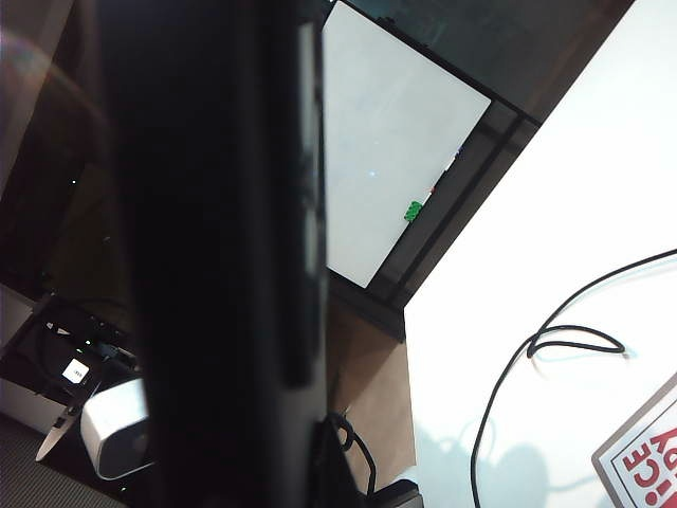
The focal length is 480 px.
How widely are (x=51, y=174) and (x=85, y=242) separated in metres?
0.441

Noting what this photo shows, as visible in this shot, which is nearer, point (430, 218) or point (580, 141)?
point (580, 141)

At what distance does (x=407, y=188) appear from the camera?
2398 millimetres

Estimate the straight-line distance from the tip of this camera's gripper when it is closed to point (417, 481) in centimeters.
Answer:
43.9

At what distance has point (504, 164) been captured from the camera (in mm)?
2441

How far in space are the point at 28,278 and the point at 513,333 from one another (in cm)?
329.5

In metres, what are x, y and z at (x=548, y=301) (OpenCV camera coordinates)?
(0.188, 0.045, 0.446)

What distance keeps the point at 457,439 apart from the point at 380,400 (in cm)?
199.3

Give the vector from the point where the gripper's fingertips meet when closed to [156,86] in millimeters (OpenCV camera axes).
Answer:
(-11, -55, -44)

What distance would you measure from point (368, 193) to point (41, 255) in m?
2.080

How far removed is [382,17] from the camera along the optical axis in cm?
248.6

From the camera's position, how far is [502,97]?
7.834ft

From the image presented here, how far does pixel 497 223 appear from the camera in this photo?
2.154ft

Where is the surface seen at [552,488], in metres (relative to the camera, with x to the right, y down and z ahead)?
(0.138, 0.156, 0.320)

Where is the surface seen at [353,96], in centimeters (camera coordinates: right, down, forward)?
(4.4, -74.7, 231.3)

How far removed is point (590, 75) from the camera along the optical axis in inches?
25.54

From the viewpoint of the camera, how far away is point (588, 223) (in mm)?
457

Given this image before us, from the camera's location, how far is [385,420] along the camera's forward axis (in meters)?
2.179

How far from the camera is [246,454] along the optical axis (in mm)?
66

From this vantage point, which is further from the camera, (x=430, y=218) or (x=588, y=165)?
(x=430, y=218)

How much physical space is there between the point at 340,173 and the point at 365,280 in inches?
22.18

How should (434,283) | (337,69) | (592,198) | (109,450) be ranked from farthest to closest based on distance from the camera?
(337,69)
(434,283)
(592,198)
(109,450)

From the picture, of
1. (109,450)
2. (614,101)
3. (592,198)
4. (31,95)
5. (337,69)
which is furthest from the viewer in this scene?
(31,95)

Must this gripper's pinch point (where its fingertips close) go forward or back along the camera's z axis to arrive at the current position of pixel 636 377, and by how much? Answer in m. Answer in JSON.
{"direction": "forward", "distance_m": 0.213}

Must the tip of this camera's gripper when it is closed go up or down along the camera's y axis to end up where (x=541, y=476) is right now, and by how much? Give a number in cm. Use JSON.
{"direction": "down", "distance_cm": 11.8}

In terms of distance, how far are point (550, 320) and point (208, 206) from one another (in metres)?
0.424
